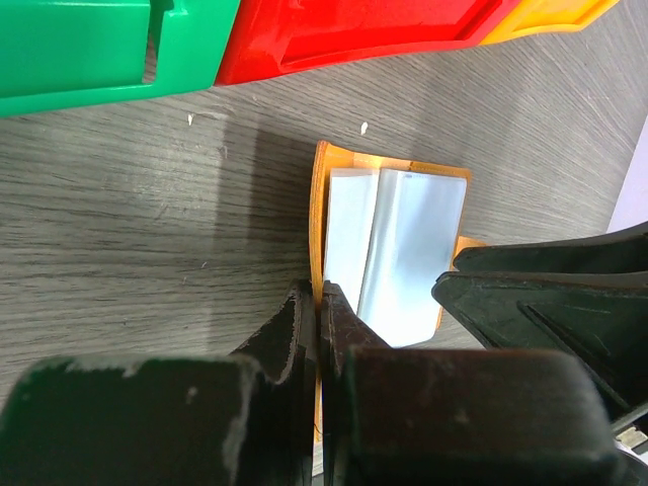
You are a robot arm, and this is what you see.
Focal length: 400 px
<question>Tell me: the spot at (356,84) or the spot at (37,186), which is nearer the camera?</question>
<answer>The spot at (37,186).</answer>
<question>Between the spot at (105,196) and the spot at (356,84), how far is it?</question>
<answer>Roughly 4.2 in.</answer>
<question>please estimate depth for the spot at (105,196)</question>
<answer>Roughly 4.5 in.</answer>
